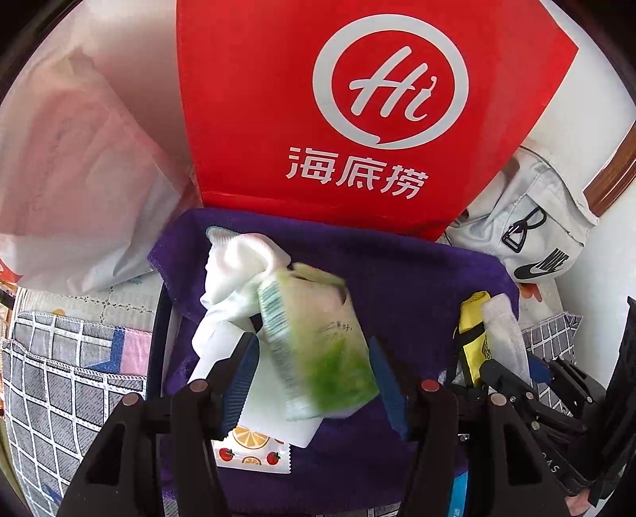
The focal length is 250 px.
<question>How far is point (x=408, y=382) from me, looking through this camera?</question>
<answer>Roughly 78 millimetres from the viewpoint.</answer>
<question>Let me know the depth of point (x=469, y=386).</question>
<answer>Looks like 164 millimetres.</answer>
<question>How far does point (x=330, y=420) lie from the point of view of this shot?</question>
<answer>I'd estimate 155 millimetres.</answer>
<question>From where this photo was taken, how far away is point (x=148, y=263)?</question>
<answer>160 millimetres or so.</answer>
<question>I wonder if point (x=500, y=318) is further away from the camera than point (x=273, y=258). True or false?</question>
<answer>True.</answer>
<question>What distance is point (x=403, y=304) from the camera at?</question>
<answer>Point (x=403, y=304) sits about 210 millimetres away.</answer>
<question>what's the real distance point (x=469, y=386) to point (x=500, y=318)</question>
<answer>Around 65 millimetres.</answer>
